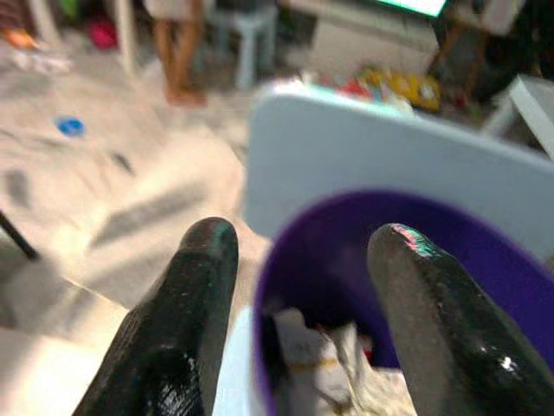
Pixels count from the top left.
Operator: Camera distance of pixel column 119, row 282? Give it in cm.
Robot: Roughly 88.6cm from the viewpoint.
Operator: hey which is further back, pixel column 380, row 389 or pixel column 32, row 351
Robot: Pixel column 32, row 351 is further.
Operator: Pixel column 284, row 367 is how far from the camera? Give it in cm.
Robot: Roughly 41.6cm from the viewpoint.
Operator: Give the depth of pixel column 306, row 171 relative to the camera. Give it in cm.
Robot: Its depth is about 40.2cm.
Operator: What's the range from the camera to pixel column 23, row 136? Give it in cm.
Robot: 115.8cm, roughly.
